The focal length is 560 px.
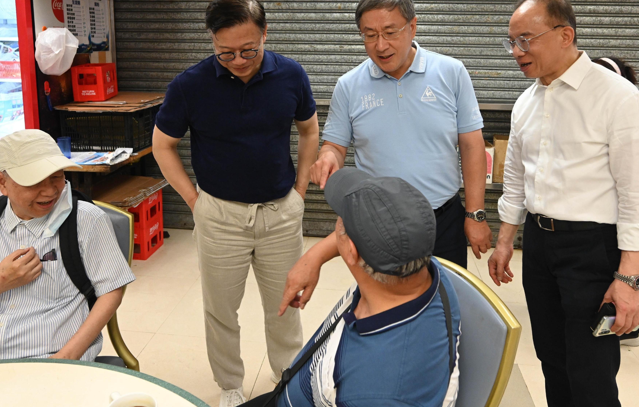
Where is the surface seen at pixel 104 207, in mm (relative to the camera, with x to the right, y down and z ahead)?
(-833, 16, 2138)

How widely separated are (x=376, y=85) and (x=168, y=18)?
123 inches

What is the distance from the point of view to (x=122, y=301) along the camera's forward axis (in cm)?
360

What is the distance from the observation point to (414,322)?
124 centimetres

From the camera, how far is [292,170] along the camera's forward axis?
2531 mm

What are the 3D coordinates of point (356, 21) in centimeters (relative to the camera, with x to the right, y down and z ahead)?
(15, -72, 219)

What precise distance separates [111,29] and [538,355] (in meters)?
4.25

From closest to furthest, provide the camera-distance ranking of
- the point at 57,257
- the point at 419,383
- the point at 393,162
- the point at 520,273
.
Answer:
the point at 419,383
the point at 57,257
the point at 393,162
the point at 520,273

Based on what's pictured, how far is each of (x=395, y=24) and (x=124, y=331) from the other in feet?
7.87

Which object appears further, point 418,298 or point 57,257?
point 57,257

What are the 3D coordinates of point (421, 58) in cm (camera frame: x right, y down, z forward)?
(41, -58, 224)

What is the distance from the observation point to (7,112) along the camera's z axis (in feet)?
13.7

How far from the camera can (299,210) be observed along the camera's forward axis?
252cm

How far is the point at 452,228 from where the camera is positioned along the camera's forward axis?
2290 millimetres

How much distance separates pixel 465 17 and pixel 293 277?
11.8 ft

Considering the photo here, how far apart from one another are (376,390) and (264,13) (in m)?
1.57

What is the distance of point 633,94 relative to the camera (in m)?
1.82

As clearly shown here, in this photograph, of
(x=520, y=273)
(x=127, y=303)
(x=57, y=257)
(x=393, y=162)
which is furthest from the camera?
(x=520, y=273)

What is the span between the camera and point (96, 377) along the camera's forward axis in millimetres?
1426

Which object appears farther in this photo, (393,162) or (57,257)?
(393,162)

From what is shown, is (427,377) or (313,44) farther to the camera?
(313,44)

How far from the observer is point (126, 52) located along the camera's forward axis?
4.86m

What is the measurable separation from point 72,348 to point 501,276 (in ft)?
5.47
